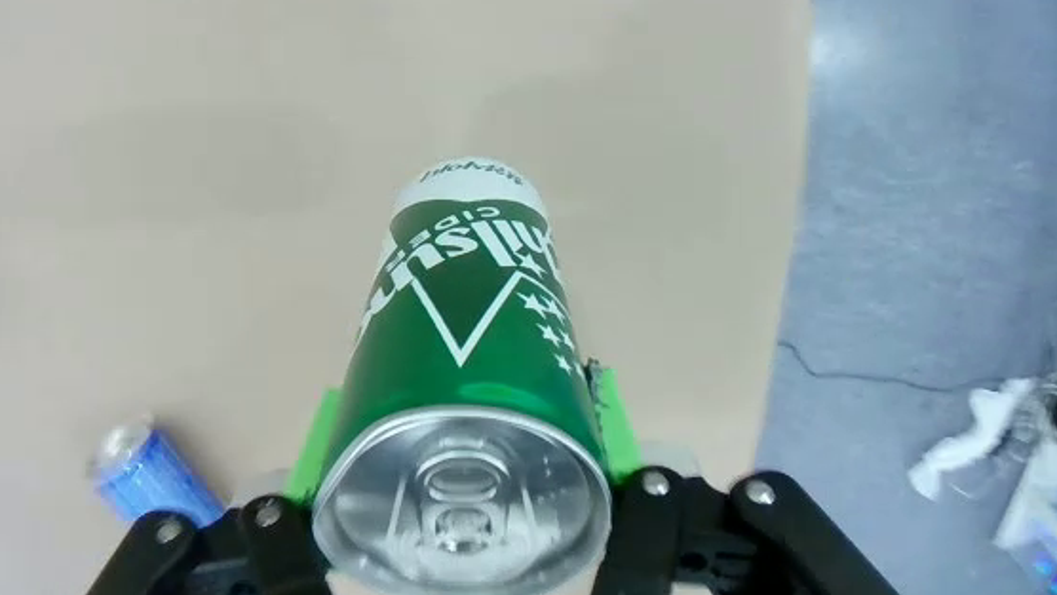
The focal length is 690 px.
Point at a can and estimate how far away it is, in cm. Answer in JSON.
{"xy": [462, 493], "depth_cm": 10.6}
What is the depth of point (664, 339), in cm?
35.3
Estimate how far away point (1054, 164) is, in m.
1.19
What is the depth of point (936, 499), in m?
1.49
